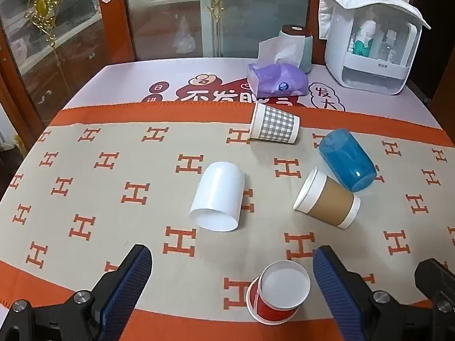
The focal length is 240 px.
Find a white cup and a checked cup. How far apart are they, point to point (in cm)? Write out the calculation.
White cup: at (218, 197), depth: about 32.6 cm
Checked cup: at (274, 124), depth: about 43.4 cm
Offset in the image plane: about 15.8 cm
Depth offset = 43.4 - 32.6 = 10.8 cm
Distance = sqrt(offset in the image plane^2 + depth offset^2) = sqrt(15.8^2 + 10.8^2) = 19.1 cm
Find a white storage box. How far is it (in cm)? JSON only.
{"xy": [374, 40], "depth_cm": 53.3}
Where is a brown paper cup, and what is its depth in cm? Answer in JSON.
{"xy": [327, 198], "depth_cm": 32.2}
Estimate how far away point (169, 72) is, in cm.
68.5
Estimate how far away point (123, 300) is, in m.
0.08
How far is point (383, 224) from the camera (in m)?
0.36
